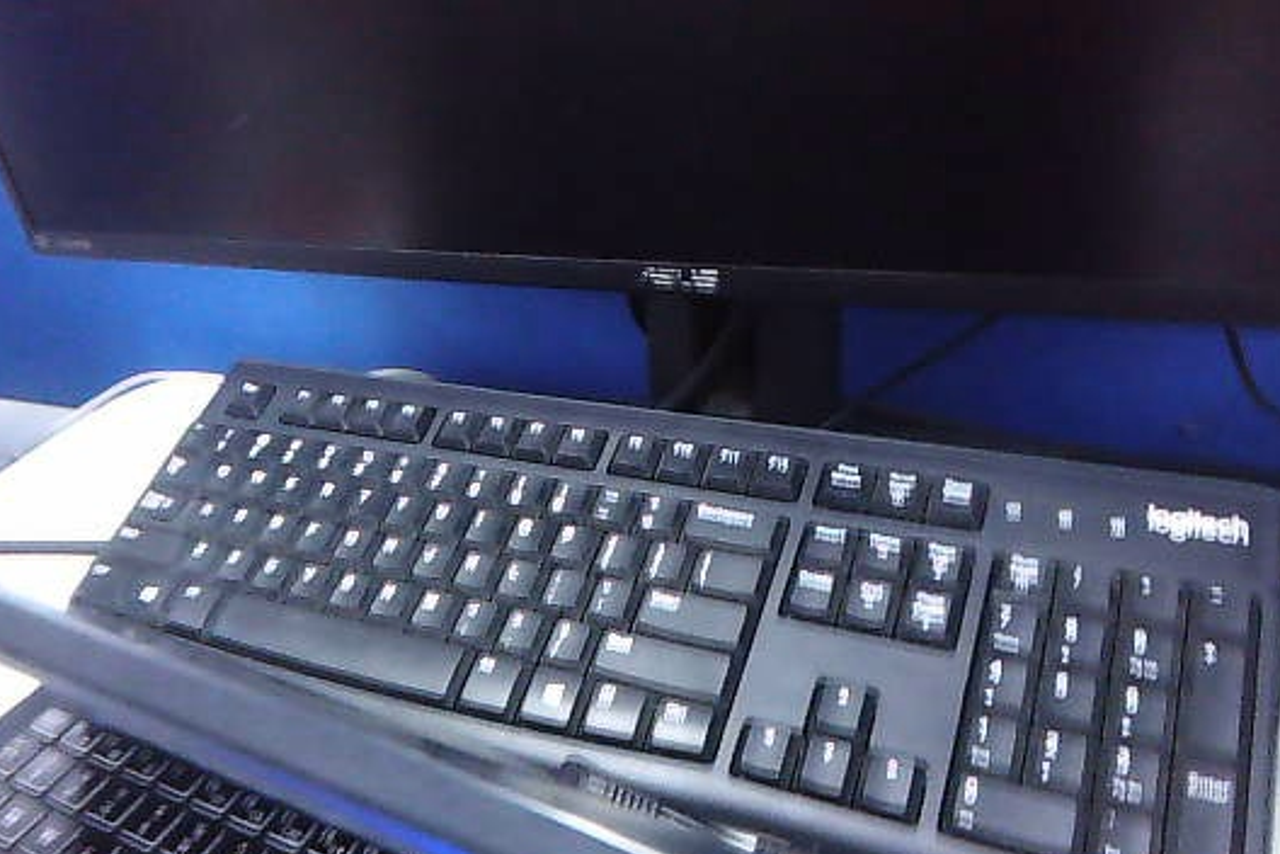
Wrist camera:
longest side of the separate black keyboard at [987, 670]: 43.4 cm.
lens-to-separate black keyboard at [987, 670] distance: 33.9 cm.
